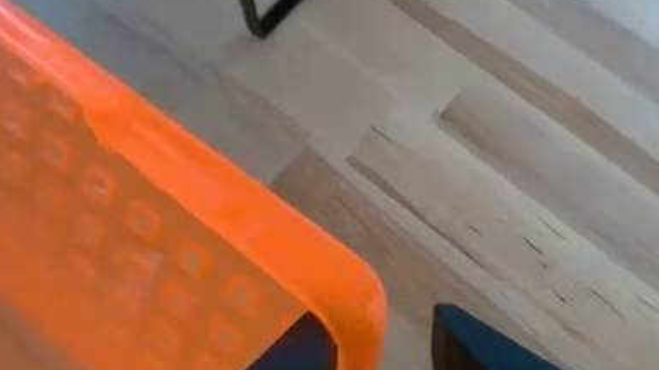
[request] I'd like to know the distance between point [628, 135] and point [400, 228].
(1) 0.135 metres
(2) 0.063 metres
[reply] (1) 0.135 metres
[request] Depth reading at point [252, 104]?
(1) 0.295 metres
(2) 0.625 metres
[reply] (1) 0.295 metres
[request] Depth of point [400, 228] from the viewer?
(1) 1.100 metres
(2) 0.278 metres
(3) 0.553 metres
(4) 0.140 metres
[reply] (2) 0.278 metres
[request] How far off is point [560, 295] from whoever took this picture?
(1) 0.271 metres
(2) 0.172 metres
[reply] (1) 0.271 metres
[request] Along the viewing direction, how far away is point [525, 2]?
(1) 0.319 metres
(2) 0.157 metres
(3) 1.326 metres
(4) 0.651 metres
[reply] (1) 0.319 metres
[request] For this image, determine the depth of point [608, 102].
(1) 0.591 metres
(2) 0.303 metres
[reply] (2) 0.303 metres
